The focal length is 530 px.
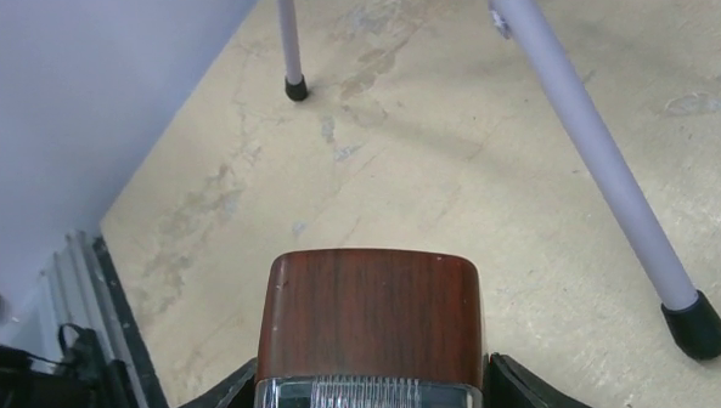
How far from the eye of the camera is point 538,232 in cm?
28.5

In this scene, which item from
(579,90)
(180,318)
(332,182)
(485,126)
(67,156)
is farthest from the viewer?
(67,156)

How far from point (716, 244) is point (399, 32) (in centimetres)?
30.4

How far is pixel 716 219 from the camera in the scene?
230 millimetres

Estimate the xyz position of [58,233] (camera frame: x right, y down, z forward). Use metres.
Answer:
(-0.383, 0.039, 0.687)

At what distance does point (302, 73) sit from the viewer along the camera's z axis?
46.9 cm

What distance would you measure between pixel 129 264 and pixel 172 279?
100mm

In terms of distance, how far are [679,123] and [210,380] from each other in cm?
36.1

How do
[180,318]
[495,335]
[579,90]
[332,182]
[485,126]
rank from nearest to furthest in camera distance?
[579,90]
[495,335]
[485,126]
[332,182]
[180,318]

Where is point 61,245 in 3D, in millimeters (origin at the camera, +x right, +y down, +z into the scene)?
(-386, 55, 697)

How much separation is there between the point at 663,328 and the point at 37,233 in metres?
0.70

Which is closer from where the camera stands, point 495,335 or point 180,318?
point 495,335

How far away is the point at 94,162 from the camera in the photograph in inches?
26.39

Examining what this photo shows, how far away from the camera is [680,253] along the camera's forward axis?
0.767 feet

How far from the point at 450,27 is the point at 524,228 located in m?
0.19

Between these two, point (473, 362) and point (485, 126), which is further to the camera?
point (485, 126)

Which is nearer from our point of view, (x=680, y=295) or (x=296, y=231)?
(x=680, y=295)

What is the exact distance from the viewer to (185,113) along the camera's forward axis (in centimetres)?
65.9

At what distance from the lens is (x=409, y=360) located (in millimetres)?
82

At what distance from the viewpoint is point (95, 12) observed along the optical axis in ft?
2.00

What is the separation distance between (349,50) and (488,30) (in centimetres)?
14.6

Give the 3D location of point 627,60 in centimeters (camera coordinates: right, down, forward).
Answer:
(15.3, -8.2, 29.8)

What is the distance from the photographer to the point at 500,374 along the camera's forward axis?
0.413 ft
